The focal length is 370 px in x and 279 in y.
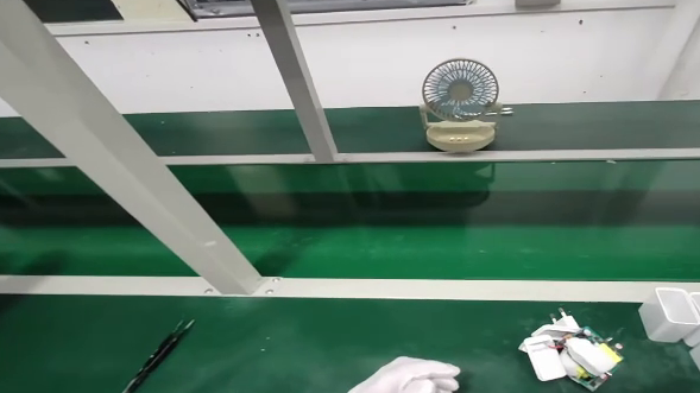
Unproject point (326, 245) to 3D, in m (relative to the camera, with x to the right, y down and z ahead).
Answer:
(-0.035, 0.103, 0.601)

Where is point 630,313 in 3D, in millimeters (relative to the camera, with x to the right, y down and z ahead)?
(328, 179, 358)

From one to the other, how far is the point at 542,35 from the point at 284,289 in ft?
7.063

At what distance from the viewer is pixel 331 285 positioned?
0.494 metres

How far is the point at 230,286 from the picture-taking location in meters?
0.498

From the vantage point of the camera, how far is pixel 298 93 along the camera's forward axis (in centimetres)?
75.3

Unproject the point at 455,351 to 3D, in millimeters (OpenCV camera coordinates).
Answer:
(112, 223, 364)

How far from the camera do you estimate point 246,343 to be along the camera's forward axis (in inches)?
17.46

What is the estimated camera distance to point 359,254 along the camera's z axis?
1.825 feet

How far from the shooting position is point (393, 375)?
0.272 m

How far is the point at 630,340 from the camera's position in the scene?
1.084 feet

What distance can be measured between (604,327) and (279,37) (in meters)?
0.726

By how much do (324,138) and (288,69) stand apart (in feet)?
0.550

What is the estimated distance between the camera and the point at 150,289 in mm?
577

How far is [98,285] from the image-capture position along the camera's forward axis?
0.610 m

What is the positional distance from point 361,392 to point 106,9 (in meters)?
2.880

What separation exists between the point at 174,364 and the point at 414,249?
348 millimetres
